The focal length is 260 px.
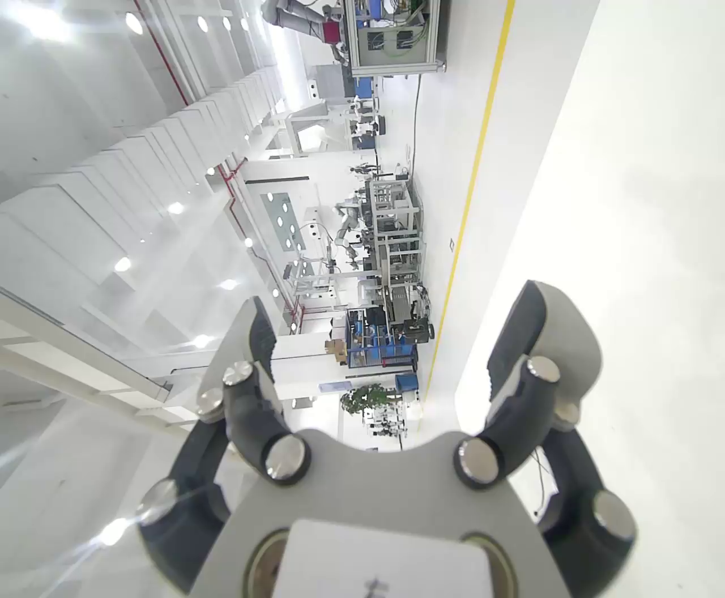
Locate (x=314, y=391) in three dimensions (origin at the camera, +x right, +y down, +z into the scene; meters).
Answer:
(-1.611, 2.574, 5.809)

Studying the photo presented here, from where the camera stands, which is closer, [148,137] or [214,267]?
[148,137]

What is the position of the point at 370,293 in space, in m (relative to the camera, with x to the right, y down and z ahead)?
(-0.261, 0.268, 4.878)

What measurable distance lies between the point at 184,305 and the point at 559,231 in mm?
5088

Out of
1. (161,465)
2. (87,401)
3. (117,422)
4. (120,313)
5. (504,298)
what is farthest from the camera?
(161,465)

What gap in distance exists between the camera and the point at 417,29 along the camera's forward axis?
7.714 ft

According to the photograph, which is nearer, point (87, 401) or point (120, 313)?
point (120, 313)

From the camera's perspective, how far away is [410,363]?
18.508ft

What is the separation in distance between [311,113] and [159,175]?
2842 millimetres

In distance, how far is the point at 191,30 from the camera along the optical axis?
3.56 m

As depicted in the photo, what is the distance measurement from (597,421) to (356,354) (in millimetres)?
5611

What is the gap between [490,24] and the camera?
1.76 meters

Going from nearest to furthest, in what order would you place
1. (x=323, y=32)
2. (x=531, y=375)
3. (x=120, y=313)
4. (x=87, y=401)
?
(x=531, y=375) → (x=323, y=32) → (x=120, y=313) → (x=87, y=401)

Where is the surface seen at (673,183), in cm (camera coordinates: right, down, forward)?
(21.7, -7.2, 18.9)

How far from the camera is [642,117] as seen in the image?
20.6 centimetres

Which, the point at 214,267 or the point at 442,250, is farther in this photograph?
the point at 214,267

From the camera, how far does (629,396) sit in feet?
0.77

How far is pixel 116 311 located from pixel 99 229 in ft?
3.86

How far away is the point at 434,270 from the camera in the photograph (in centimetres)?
370.2

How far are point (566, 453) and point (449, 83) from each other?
3291mm

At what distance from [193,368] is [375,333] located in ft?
12.20

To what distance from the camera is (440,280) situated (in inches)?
136.31

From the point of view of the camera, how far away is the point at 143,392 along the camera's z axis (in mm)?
3881
